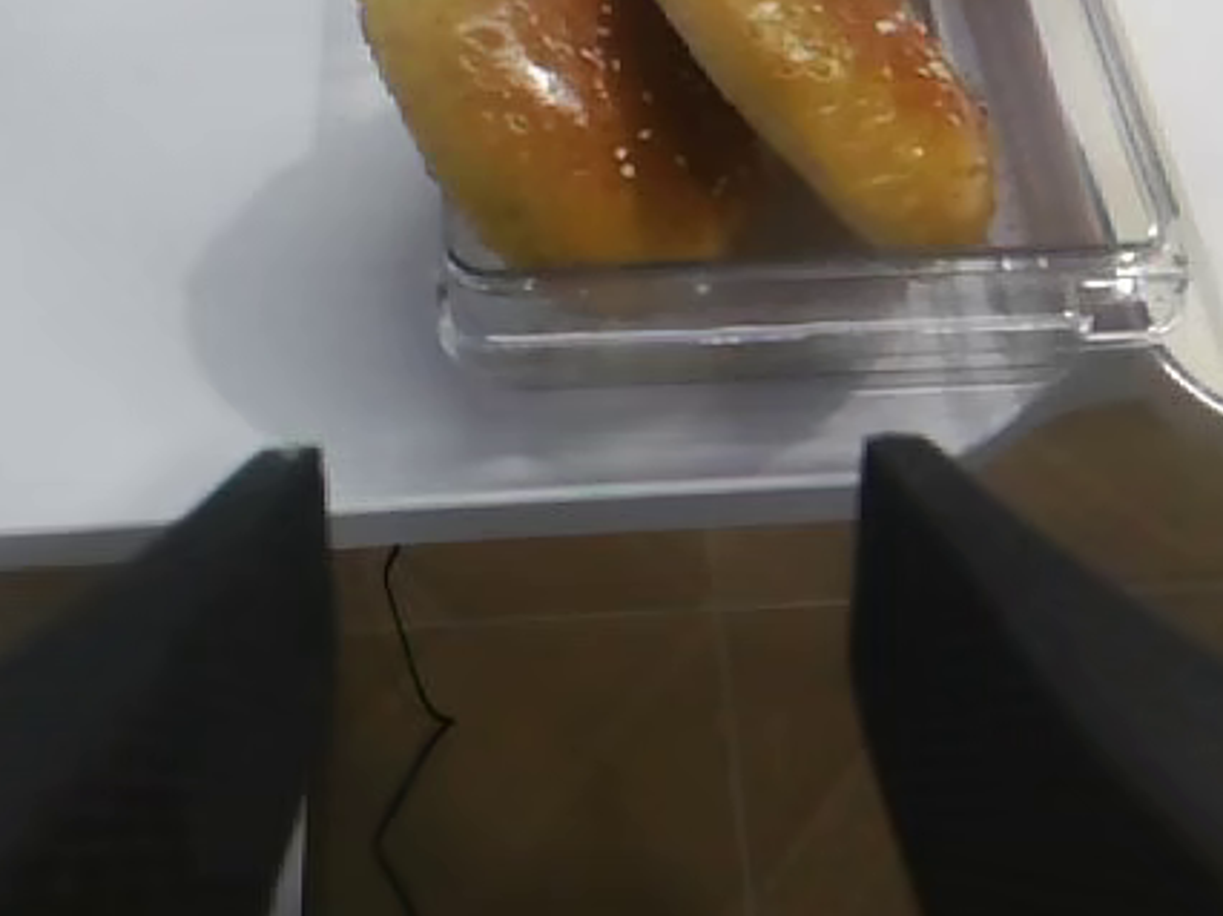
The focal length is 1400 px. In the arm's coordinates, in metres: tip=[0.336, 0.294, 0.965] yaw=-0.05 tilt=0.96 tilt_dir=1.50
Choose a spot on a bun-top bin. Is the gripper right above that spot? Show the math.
Bun-top bin: pixel (805, 294)
Going straight down, the gripper lands at: (551, 903)
Offset right in the picture ≈ 0.045 m
Offset up in the picture ≈ 0.096 m
Picture right, in the arm's axes = (cos(yaw), sin(yaw)) = (cos(-0.05), sin(-0.05)) = (0.999, -0.050)
Picture up, in the arm's axes = (-sin(yaw), cos(yaw)) = (0.050, 0.999)
Move = offset right · picture right + offset up · picture up = 0.045 · (0.999, -0.050) + 0.096 · (0.050, 0.999) = (0.050, 0.094) m
New position = tip + move = (0.336, 0.294) + (0.050, 0.094) = (0.386, 0.388) m
Length of the move = √(0.050² + 0.094²) = 0.106 m
Lined up (within 0.02 m)? 0.106 ≥ 0.02, so no
